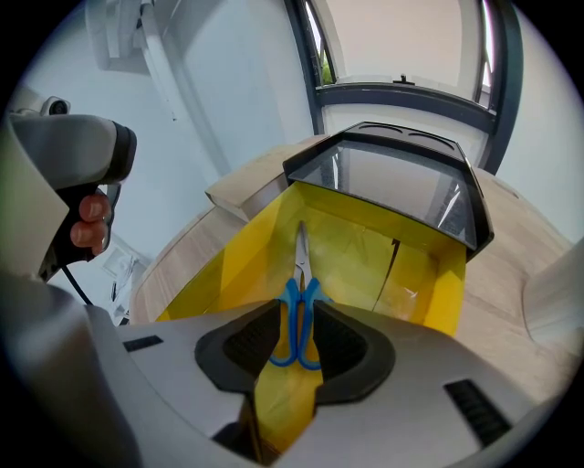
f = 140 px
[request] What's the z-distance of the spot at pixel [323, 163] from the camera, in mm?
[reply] I'd estimate 168 millimeters.
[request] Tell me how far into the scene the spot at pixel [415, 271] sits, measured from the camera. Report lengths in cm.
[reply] Maybe 11.1 centimeters.
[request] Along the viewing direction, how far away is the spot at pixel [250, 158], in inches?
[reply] I'd estimate 34.5 inches.
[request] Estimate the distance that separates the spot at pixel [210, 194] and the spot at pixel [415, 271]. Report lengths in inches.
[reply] 13.2 inches
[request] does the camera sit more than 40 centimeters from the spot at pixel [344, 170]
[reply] No
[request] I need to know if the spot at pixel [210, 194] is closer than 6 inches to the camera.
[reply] No
